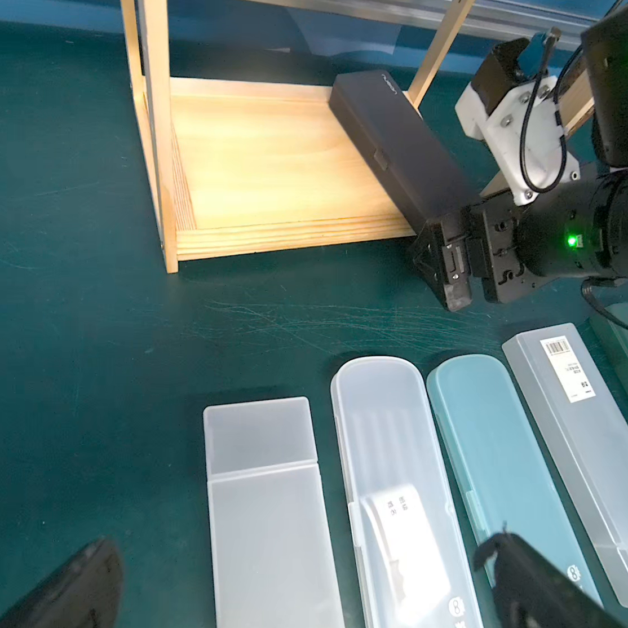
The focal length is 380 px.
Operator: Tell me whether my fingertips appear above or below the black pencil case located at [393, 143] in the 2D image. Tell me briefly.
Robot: In the 2D image, the fingertips are below the black pencil case located at [393, 143].
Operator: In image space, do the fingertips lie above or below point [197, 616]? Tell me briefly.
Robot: In the image, the fingertips are above point [197, 616].
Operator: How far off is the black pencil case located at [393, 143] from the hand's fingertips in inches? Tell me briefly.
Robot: Something like 13.2 inches.
